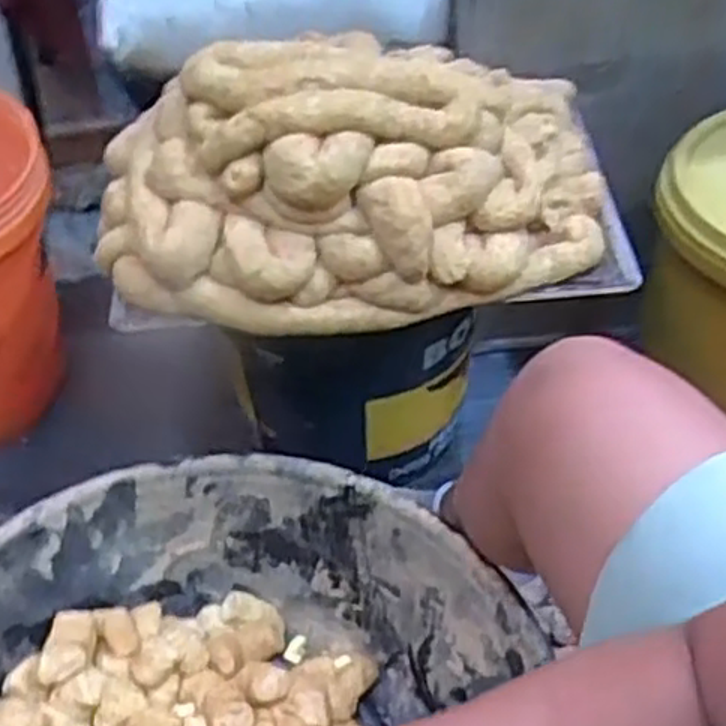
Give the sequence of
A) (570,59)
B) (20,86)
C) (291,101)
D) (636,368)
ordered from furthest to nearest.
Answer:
(20,86) > (570,59) > (291,101) > (636,368)

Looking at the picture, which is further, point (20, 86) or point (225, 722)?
point (20, 86)

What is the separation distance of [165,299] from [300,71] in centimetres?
21.7

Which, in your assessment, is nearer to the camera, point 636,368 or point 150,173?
point 636,368

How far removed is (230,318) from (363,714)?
1.278ft

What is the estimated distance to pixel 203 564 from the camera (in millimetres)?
935

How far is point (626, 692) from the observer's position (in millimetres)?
358

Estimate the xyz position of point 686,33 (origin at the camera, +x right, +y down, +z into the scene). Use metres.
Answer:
(0.332, -0.335, 1.049)

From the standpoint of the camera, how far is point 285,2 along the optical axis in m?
1.031

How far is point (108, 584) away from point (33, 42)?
82.4 centimetres

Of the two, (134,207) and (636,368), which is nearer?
(636,368)

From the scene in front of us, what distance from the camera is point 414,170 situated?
79.3 centimetres

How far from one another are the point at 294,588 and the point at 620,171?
654 millimetres

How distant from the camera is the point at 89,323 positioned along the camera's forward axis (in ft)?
4.152

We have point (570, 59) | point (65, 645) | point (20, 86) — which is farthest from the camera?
point (20, 86)

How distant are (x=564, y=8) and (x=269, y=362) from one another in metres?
0.463

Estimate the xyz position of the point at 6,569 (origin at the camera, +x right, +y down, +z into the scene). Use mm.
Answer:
(-322, 186, 841)

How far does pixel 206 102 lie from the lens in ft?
2.648

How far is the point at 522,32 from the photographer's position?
1.032 m

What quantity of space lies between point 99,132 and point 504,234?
2.878 feet

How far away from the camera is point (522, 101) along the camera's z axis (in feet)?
2.981

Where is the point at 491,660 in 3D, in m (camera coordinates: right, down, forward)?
(0.111, 0.259, 0.816)

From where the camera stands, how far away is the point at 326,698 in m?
0.845
